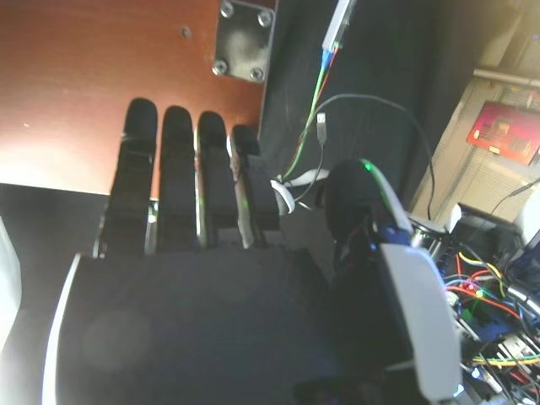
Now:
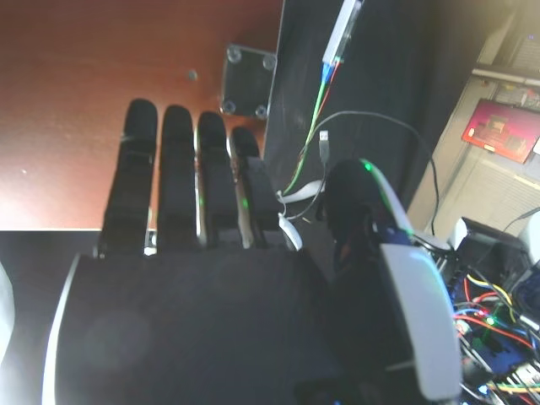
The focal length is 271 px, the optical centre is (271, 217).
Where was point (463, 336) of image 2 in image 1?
[452, 307]
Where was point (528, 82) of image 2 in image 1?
[533, 83]
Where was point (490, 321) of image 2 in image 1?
[479, 293]
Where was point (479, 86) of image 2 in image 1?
[485, 88]
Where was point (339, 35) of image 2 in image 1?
[338, 21]
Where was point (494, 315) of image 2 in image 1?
[483, 287]
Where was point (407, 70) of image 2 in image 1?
[410, 66]
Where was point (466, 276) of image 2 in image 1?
[458, 253]
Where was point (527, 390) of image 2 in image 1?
[516, 362]
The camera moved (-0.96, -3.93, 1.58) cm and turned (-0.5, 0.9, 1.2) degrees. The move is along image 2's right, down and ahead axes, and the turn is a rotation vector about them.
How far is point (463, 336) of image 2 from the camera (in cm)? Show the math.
Same point in image 1: (452, 307)
Lens distortion: too large to triangulate
Depth by eye ≈ 30.4 cm
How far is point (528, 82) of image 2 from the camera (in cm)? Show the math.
Same point in image 1: (533, 83)
Lens distortion: too large to triangulate
Depth by eye ≈ 174.7 cm
